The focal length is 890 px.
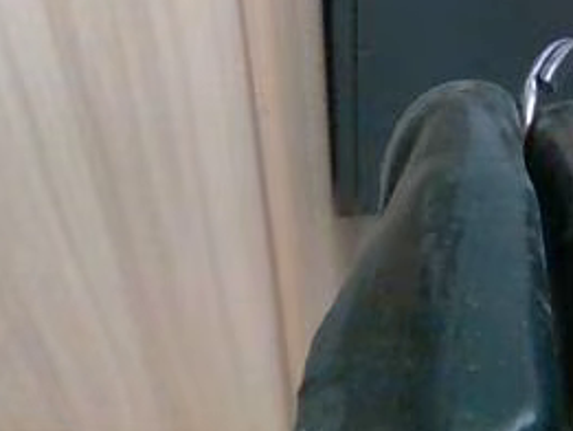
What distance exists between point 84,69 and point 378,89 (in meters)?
0.256

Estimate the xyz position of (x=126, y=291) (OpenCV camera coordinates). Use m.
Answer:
(-0.108, 0.050, 0.660)

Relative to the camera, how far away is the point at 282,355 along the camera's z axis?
69.5 centimetres

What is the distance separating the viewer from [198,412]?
30.42 inches

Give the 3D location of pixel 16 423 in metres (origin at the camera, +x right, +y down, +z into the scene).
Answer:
(-0.218, 0.167, 0.821)

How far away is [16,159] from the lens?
0.576m

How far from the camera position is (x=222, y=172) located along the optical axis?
0.559 metres

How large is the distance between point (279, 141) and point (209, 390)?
10.94 inches

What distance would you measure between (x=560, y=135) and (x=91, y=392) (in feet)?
2.375

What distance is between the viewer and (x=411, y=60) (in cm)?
66.9

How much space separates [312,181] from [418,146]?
58.7 cm

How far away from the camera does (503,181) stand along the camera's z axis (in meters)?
0.069

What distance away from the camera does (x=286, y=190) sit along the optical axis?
569 millimetres

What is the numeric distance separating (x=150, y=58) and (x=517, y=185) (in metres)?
0.448

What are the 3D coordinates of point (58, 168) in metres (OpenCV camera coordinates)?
(-0.137, -0.031, 0.576)

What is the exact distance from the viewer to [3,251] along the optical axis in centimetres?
64.5

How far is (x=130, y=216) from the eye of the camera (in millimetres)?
600
